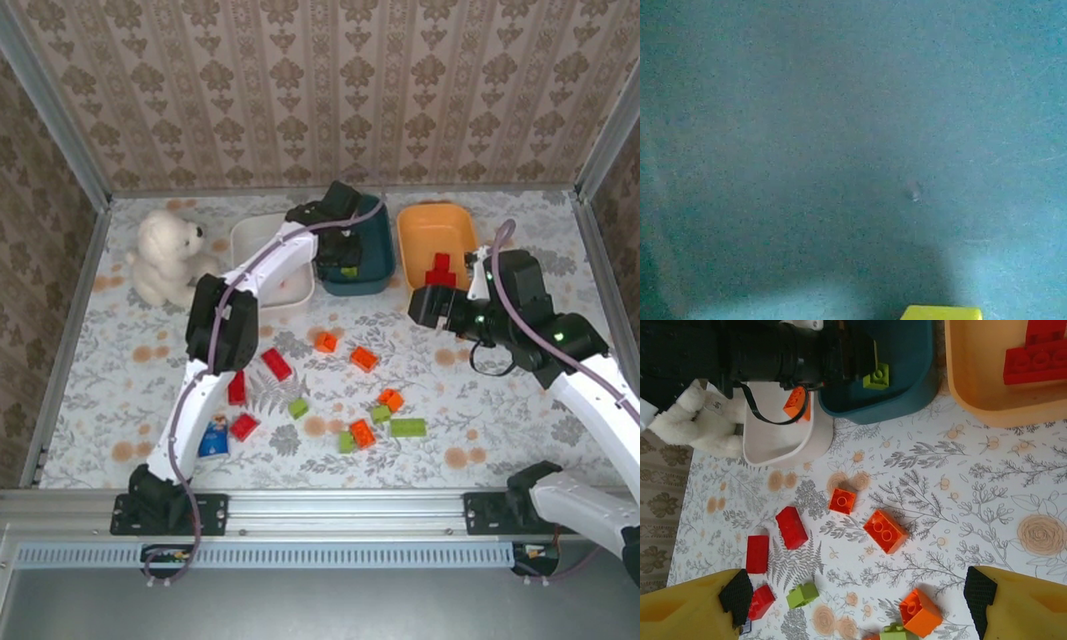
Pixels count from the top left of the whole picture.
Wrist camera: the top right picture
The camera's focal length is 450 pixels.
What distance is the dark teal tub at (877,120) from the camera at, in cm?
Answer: around 12.2 cm
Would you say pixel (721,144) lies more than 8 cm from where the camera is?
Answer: yes
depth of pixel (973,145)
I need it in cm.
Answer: around 12.3 cm
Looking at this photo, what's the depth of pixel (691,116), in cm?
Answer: around 12.0 cm
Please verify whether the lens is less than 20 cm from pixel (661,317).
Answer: yes
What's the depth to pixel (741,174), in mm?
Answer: around 119 mm
